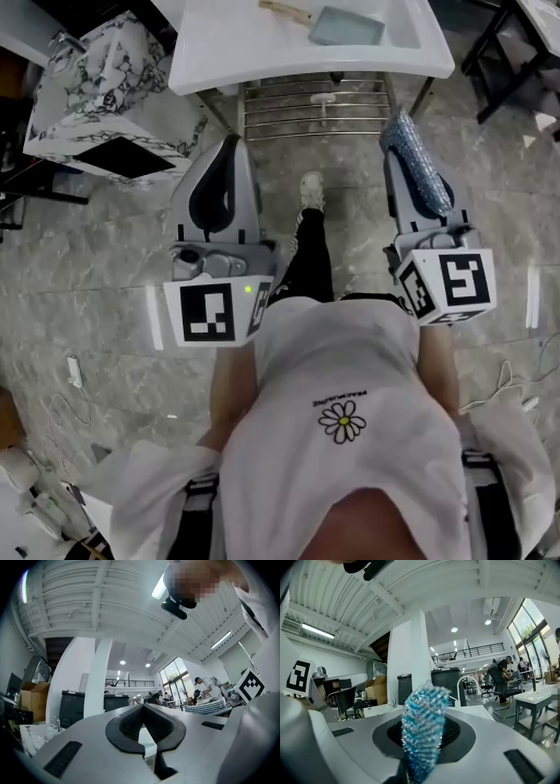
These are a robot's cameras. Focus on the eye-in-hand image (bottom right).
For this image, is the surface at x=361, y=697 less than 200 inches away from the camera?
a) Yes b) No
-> a
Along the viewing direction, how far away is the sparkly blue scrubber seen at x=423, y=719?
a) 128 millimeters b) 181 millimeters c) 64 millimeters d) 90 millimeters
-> c
